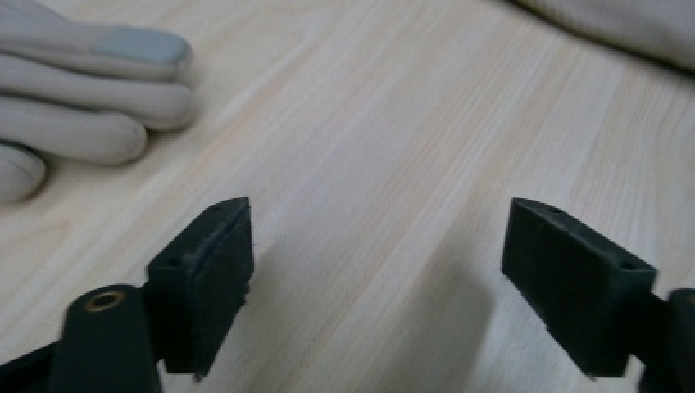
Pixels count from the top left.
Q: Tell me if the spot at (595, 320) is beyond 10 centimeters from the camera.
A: No.
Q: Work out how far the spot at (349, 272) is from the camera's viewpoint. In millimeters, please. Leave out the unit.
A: 112
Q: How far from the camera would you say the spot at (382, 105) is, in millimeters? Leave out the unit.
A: 142
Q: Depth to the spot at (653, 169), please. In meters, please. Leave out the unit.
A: 0.13
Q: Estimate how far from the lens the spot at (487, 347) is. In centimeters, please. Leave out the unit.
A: 10
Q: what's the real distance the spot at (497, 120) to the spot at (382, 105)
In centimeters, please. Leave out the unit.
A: 5
